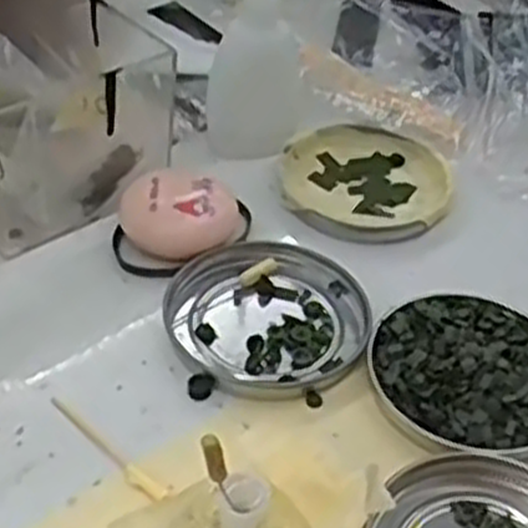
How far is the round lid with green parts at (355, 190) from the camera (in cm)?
44.9
